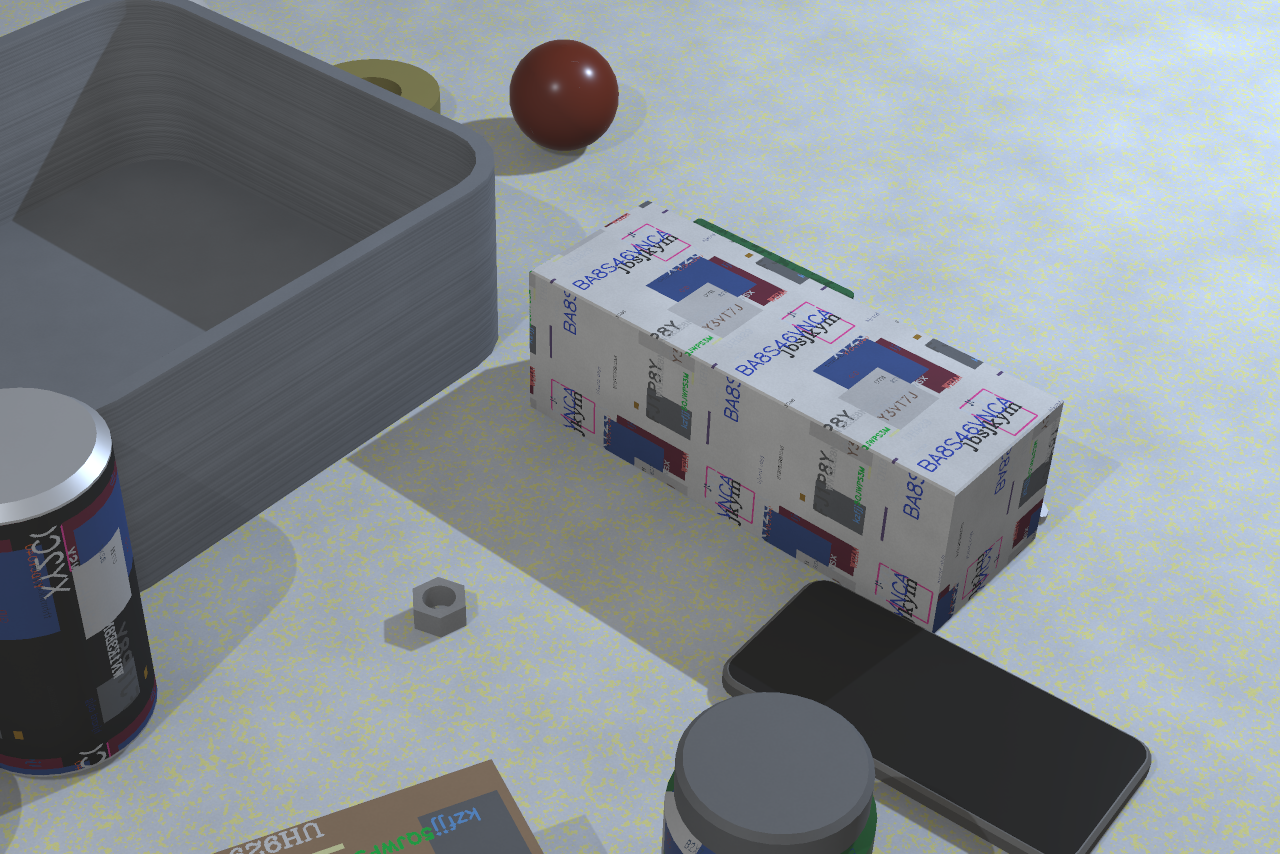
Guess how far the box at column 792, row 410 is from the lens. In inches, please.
28.2in
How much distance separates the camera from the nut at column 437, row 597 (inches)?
28.7in
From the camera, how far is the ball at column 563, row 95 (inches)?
37.5in
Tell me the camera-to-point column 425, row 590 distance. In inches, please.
28.5in
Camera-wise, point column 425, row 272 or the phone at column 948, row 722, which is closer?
The phone at column 948, row 722
